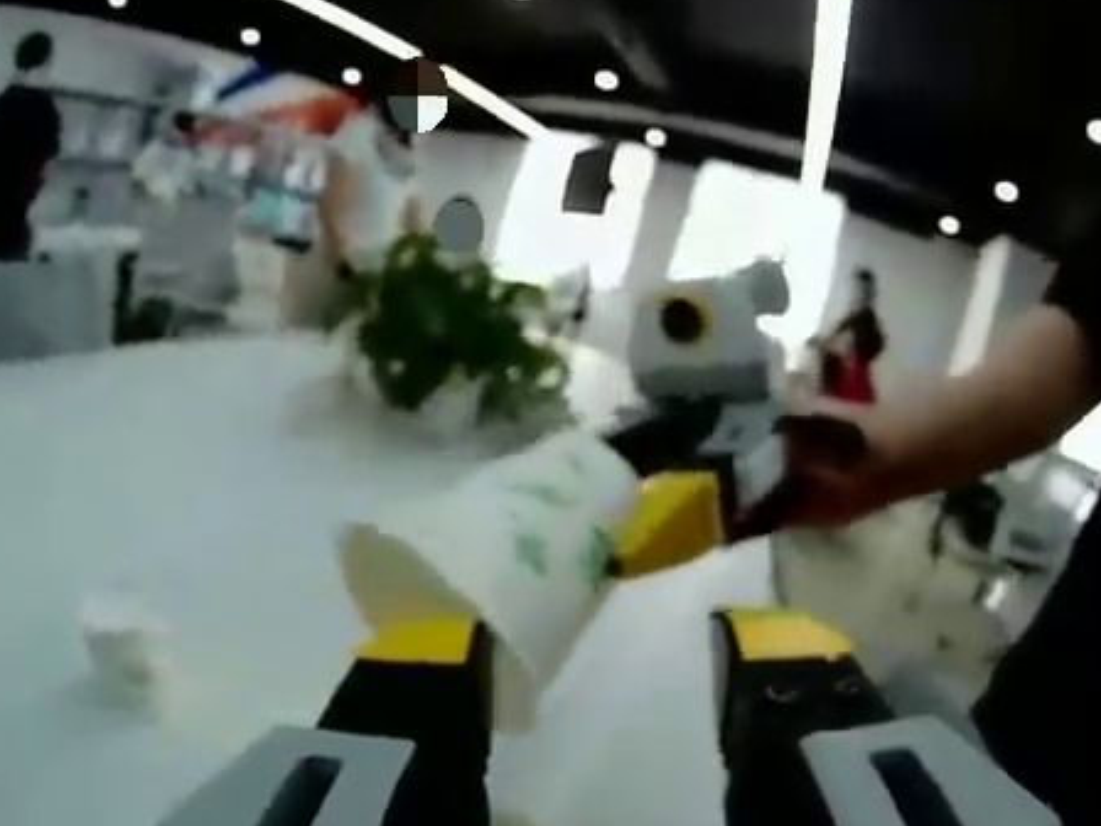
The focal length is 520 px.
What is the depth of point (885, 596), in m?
2.22
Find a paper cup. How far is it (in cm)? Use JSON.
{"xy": [505, 549], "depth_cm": 12.5}
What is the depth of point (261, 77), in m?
3.80
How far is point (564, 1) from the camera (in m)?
2.93
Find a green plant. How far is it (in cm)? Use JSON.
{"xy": [433, 320], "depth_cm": 70.4}
